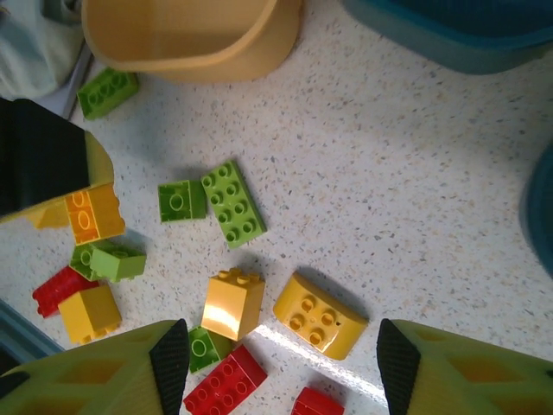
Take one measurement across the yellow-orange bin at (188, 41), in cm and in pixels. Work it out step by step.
Real size ≈ 15.7 cm
Opposite edges: (87, 41), (294, 41)
Apparent size = 294 - 87 = 207 px
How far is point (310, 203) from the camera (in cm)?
25.0
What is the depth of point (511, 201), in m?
0.203
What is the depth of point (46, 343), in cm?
36.3
